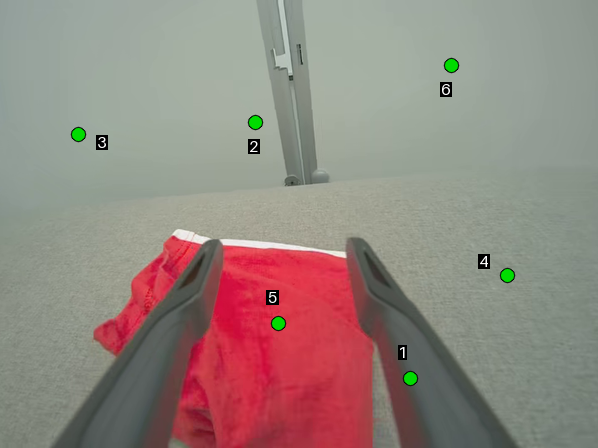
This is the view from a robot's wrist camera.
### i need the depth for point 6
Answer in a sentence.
That's 0.570 m.

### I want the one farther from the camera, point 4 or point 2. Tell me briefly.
Probably point 2.

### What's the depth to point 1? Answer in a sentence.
It's 0.064 m away.

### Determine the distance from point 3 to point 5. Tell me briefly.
Estimated: 0.788 m.

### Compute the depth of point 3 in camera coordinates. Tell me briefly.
0.696 m.

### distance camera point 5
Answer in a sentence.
I'd estimate 0.176 m.

